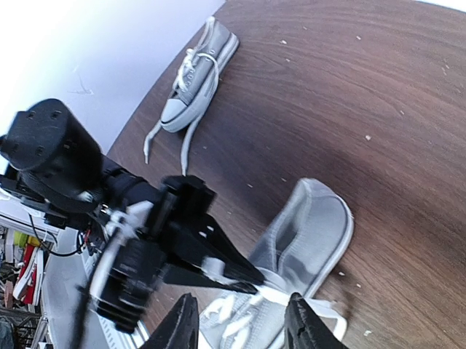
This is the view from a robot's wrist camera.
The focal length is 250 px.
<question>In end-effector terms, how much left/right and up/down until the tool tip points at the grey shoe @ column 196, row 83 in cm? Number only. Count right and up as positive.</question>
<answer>(-7.6, 6.6)</answer>
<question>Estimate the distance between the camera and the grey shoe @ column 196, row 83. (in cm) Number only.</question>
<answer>43.3</answer>
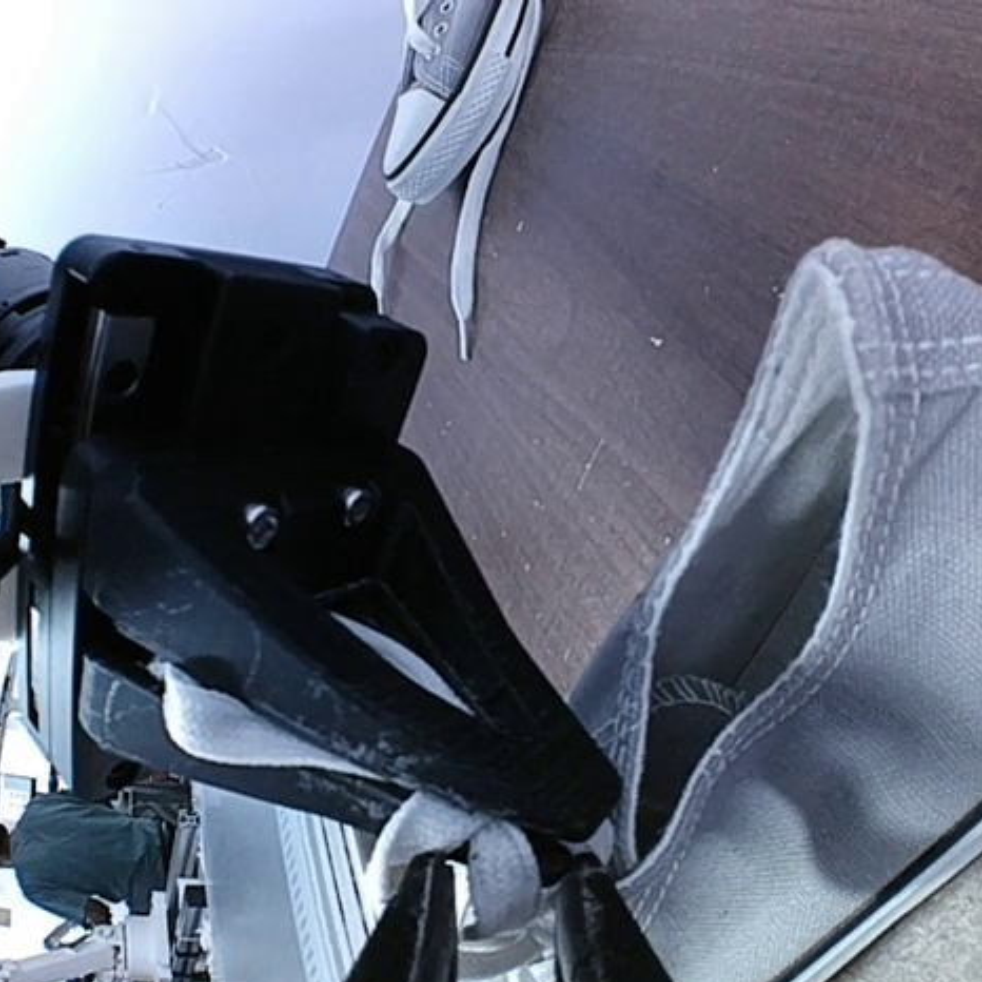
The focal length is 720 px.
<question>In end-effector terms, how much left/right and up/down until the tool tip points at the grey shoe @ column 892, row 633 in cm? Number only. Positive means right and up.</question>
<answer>(4.9, 3.9)</answer>
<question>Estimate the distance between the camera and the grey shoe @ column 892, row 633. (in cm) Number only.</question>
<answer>8.0</answer>
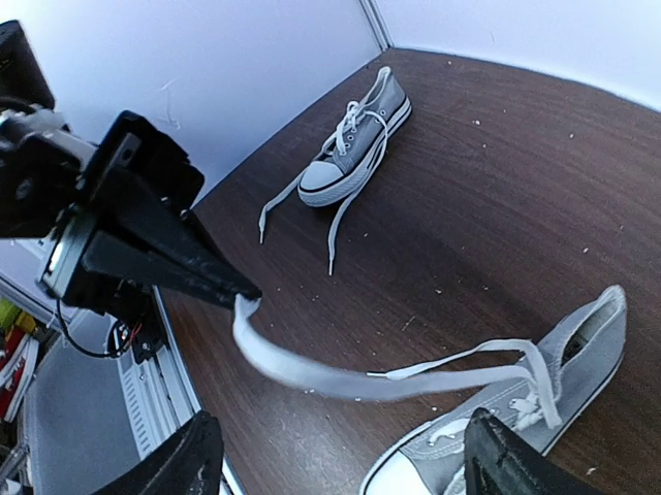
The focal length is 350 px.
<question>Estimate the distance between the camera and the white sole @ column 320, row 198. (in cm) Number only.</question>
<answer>45.5</answer>
